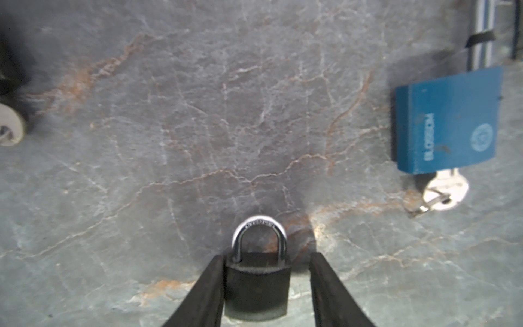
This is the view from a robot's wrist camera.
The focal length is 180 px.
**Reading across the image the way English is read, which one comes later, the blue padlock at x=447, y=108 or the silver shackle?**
the blue padlock

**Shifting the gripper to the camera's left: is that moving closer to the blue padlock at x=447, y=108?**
no

